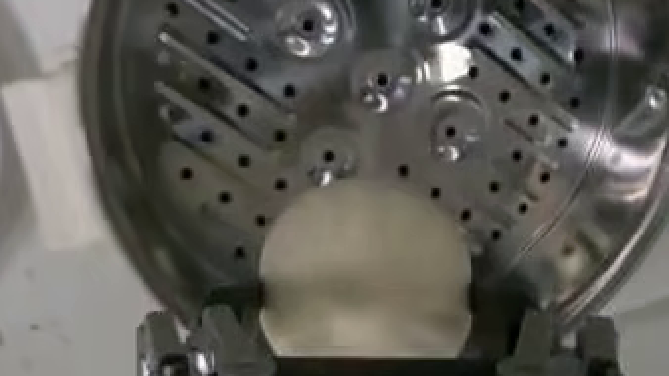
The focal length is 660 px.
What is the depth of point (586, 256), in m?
0.34
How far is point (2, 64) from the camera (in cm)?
46.8
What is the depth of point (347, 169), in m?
0.37
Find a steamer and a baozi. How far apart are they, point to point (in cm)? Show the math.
Steamer: at (388, 34), depth ~ 35.7 cm
Baozi: at (363, 272), depth ~ 22.9 cm
Offset in the image plane ~ 10.7 cm
Depth offset = 35.7 - 22.9 = 12.8 cm
Distance = sqrt(offset in the image plane**2 + depth offset**2) = sqrt(10.7**2 + 12.8**2) = 16.7 cm
